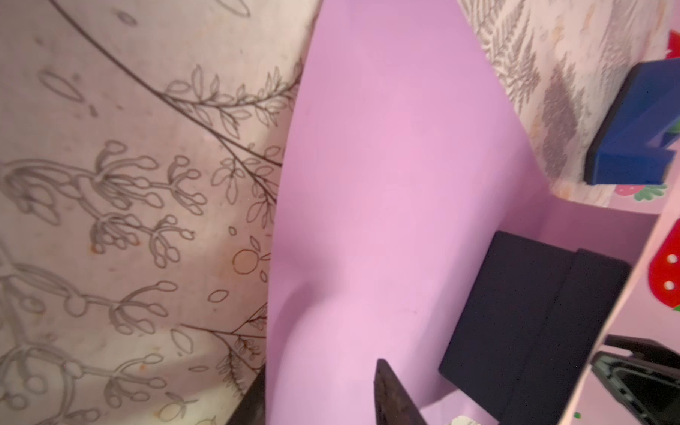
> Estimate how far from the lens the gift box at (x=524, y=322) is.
Approximately 187 mm
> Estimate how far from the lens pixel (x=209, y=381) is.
Approximately 87 mm
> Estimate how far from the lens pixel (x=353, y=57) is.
Approximately 93 mm
